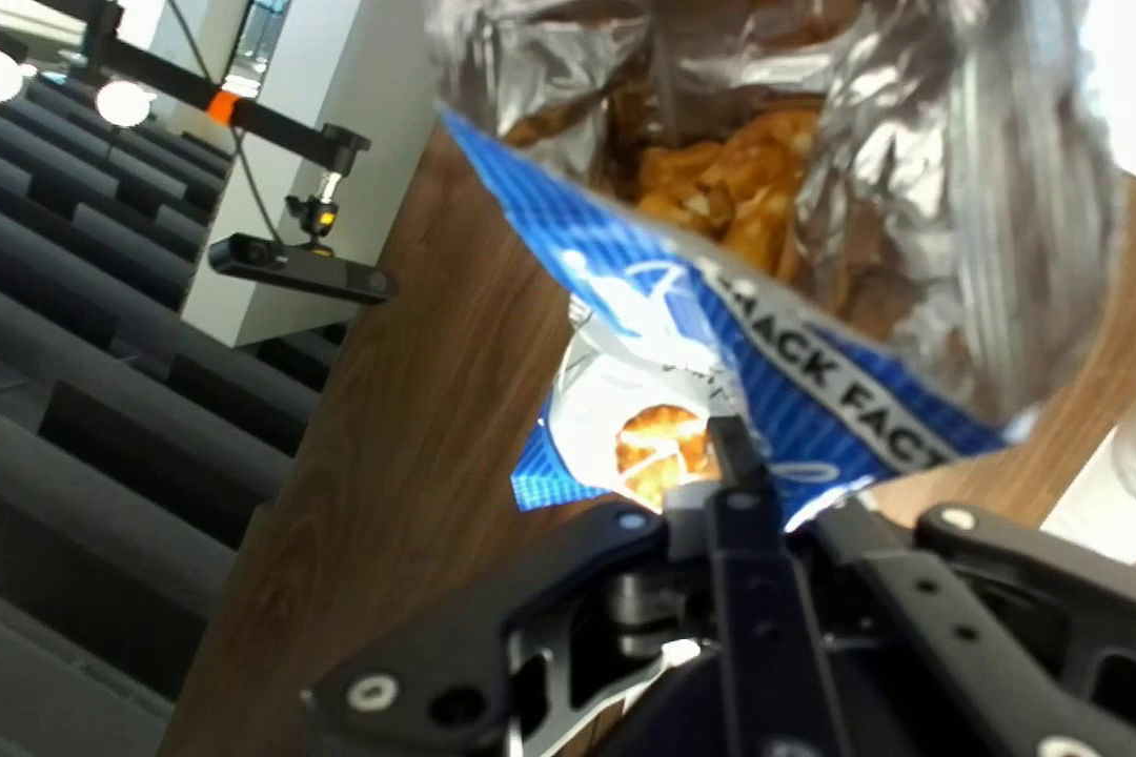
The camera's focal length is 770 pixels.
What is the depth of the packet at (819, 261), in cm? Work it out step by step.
Actual span ≈ 8.8 cm
Edge pixels: (541, 261), (1114, 261)
Span in the image = 1114 - 541 = 573 px
Depth = focal length · actual span / span in the image = 770 · 8.8 / 573 = 11.8 cm
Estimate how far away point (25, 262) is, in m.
3.657
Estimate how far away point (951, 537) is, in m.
0.116
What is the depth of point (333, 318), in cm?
444.6
